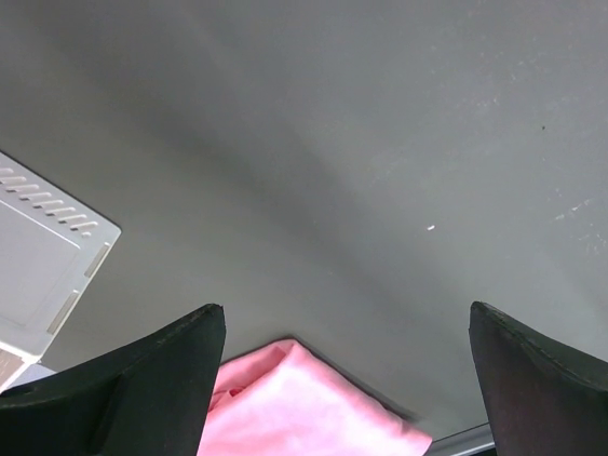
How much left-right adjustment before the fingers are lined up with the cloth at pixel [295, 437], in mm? Best guess: 40 mm left.
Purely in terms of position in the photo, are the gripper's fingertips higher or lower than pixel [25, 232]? In the photo, the gripper's fingertips appear lower than pixel [25, 232].
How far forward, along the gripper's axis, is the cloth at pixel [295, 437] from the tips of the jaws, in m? 0.031 m in the pointing direction.
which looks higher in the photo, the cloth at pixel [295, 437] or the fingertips In the photo, the fingertips appear higher than the cloth at pixel [295, 437].
